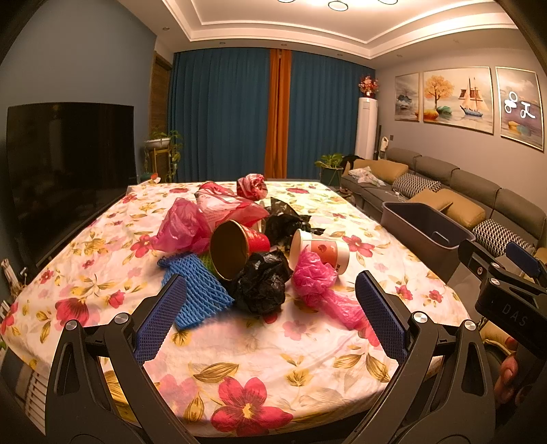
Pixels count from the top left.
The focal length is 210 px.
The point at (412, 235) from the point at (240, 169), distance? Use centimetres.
321.2 cm
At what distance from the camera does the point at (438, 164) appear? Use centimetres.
179.3 cm
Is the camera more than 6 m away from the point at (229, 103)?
no
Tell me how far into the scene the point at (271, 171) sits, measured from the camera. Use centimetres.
343.7 cm
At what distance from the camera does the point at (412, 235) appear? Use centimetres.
36.9 cm
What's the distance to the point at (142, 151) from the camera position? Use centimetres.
208.0 cm
